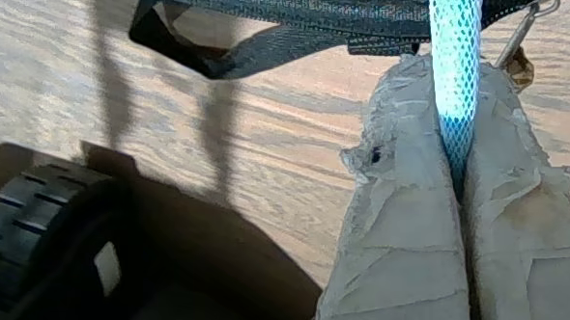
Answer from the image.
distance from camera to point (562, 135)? Roughly 0.359m.
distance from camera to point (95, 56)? Roughly 0.502m.
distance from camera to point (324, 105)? Roughly 0.429m.
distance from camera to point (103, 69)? Roughly 0.507m.
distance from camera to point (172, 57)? Roughly 0.443m.
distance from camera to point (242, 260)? Roughly 0.588m.
